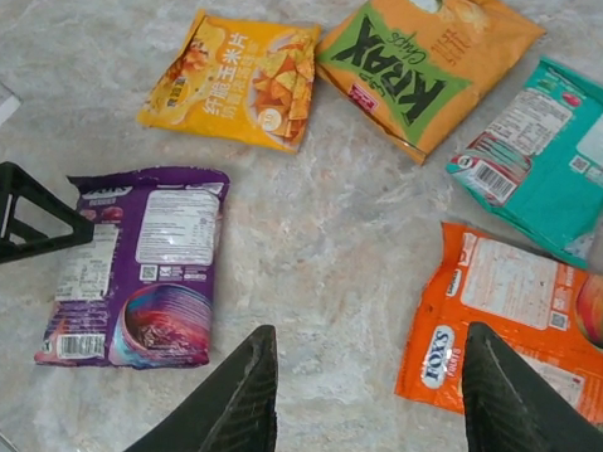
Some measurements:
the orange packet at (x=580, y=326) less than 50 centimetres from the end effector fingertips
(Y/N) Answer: Y
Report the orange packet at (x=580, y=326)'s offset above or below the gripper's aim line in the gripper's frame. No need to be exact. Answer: In the tool frame, the vertical correction needed to align with the orange packet at (x=580, y=326) is 18 centimetres down.
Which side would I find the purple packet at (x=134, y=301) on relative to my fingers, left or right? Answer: Confirmed: left.
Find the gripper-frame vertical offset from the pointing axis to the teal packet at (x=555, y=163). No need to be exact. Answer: The gripper's vertical error to the teal packet at (x=555, y=163), expressed in its own frame, is 9 centimetres down.
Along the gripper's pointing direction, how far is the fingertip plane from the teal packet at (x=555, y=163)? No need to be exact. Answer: About 29 centimetres, forward only.
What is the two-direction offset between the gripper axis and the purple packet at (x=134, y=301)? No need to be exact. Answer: You'd move 18 centimetres to the left and 18 centimetres down.
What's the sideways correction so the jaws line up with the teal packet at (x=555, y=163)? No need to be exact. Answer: 15 centimetres to the right.
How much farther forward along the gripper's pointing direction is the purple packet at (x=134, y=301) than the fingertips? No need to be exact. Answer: 22 centimetres more.
